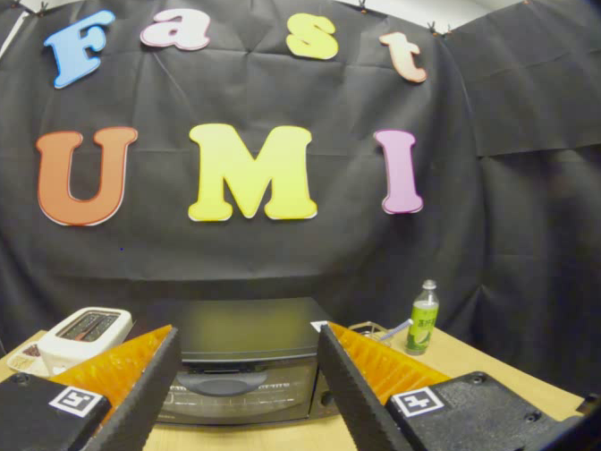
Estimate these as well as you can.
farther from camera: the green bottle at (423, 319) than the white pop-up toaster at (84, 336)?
Yep.
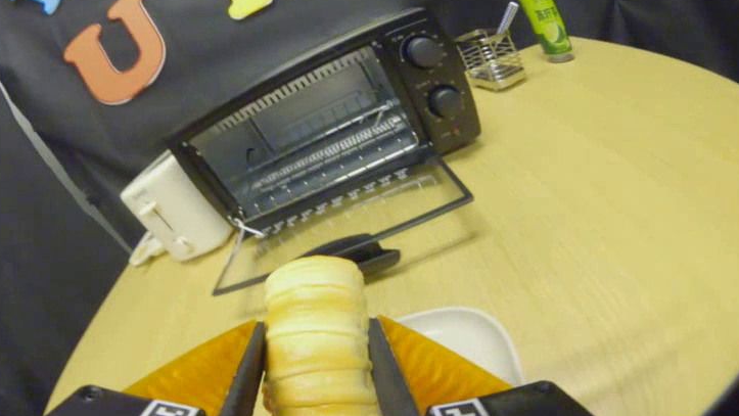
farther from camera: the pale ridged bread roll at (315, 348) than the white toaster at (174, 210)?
Nope.
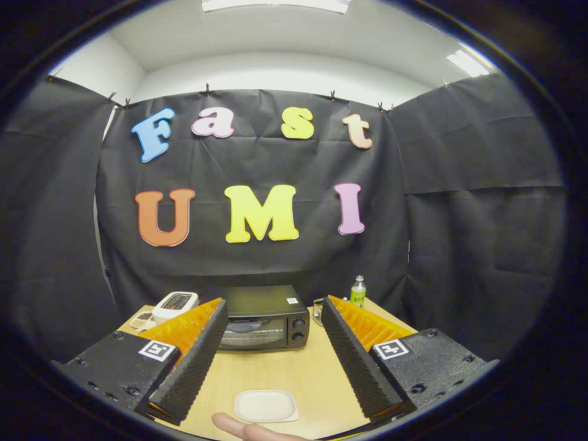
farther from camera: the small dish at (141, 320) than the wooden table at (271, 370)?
Yep.
